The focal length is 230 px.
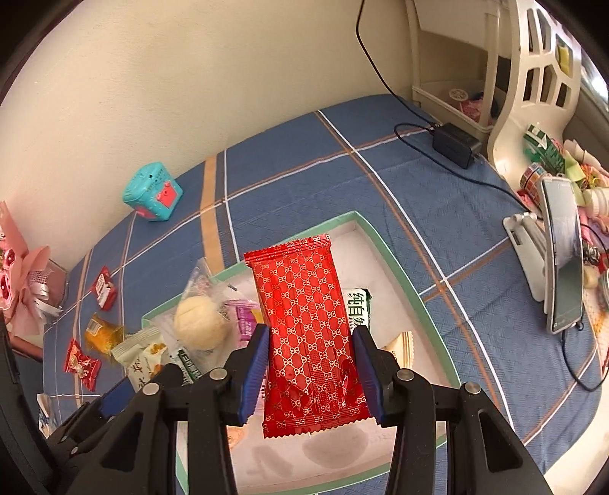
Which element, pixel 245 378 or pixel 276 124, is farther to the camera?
pixel 276 124

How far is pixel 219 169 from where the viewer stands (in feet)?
1.227

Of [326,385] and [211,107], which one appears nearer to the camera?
[326,385]

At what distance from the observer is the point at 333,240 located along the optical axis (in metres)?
0.256

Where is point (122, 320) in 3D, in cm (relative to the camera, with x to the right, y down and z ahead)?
(-30.4, 8.5, 28.7)

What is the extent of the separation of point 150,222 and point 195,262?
0.613 feet

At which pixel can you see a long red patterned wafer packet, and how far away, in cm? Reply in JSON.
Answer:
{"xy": [308, 335], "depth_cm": 11.2}

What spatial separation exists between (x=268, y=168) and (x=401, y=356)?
31.2 centimetres

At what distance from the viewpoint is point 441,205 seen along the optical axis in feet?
0.803

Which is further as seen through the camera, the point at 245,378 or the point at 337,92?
the point at 337,92

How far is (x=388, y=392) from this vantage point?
0.069m

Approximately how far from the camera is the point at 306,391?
0.103 meters

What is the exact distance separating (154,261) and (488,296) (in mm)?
451

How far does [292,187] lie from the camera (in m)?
0.305

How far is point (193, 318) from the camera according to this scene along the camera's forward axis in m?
0.199

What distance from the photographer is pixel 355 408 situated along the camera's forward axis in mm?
100

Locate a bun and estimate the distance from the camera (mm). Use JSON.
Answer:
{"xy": [200, 324], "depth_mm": 198}

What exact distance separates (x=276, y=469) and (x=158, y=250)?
347 mm

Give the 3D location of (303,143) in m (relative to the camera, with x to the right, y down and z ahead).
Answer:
(-0.008, -0.205, 0.346)
